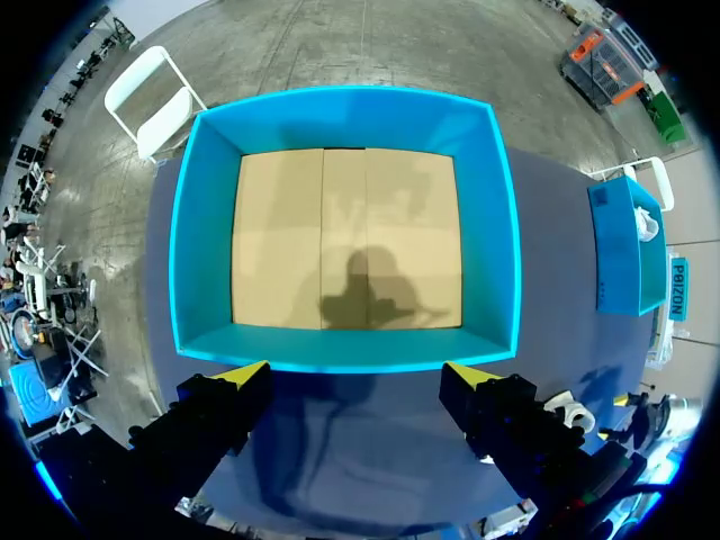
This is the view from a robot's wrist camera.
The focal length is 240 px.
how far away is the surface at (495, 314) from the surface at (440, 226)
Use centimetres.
15.7
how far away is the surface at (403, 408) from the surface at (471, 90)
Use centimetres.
181.2
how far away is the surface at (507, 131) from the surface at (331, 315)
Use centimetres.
162.1
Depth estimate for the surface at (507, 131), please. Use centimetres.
110.7
